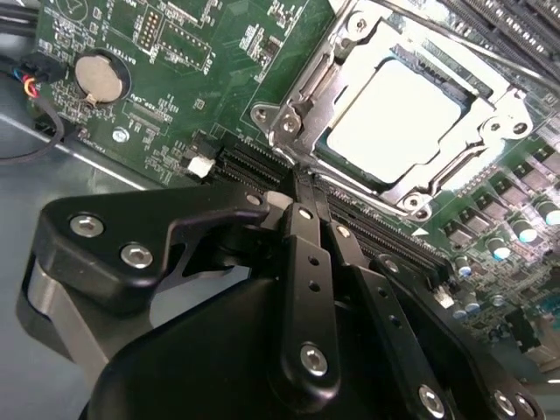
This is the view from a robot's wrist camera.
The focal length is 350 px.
What's the camera depth reading for the point at (412, 355)?
[A] 2 centimeters
[B] 7 centimeters
[C] 1 centimeter
[D] 4 centimeters
B
Quick sanity check: the cpu cover @ (493, 118) more than 20 centimeters out from the camera?
[A] No
[B] Yes
A
Find the distance between the cpu cover @ (493, 118) and the point at (114, 252).
[A] 14 centimeters
[B] 63 centimeters
[C] 7 centimeters
[D] 30 centimeters
A
Okay, the point at (272, 261) versus the point at (548, 114): which one's closer to the camera?
[A] the point at (272, 261)
[B] the point at (548, 114)
A
Give me the range from the camera to the point at (517, 374).
[A] 12 centimeters
[B] 21 centimeters
B
what is distance of the point at (302, 339) to the camera
[A] 26 centimeters
[B] 13 centimeters
[C] 7 centimeters
[D] 53 centimeters
C
I want to know how far the point at (412, 355) is from the point at (272, 261).
[A] 5 centimeters
[B] 1 centimeter
[C] 10 centimeters
[D] 2 centimeters
A
